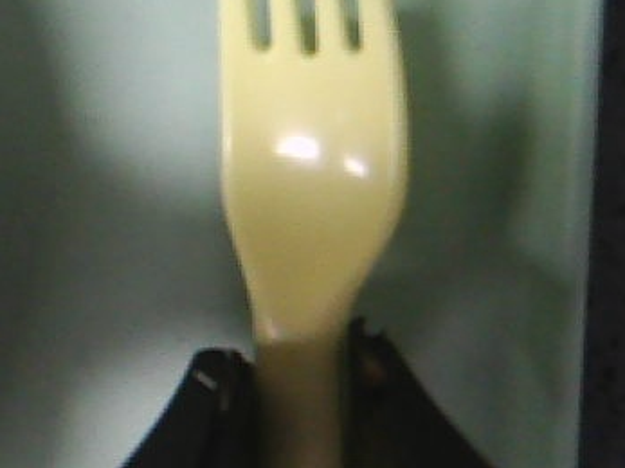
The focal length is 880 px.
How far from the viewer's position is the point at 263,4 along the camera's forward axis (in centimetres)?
11.2

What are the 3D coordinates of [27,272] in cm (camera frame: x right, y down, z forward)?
(-4.3, 0.6, 13.4)

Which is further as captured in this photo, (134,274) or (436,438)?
(134,274)

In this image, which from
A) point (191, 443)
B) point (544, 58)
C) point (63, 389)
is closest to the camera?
point (191, 443)

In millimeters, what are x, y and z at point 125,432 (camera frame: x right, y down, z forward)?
(-29, 31, 139)

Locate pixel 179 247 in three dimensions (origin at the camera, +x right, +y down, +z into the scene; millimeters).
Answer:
(-20, 2, 130)

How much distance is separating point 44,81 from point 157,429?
58 mm

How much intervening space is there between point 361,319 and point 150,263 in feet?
0.110

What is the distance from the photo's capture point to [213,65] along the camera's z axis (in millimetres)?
123

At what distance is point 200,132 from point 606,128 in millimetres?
56

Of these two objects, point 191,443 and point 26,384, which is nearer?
point 191,443

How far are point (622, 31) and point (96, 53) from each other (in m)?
0.072

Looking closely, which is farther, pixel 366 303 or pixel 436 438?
pixel 366 303

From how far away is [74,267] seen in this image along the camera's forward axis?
133mm

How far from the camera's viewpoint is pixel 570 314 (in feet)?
0.423

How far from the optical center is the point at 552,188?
12.1cm

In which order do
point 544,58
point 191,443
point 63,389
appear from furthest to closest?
point 63,389, point 544,58, point 191,443

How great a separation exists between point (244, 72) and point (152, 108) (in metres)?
0.021

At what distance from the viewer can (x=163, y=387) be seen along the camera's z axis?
0.136 meters

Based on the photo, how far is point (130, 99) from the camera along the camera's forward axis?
12.5 centimetres

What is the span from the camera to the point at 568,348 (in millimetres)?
130

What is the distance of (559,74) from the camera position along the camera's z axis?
0.384 feet

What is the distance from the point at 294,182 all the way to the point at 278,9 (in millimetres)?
22
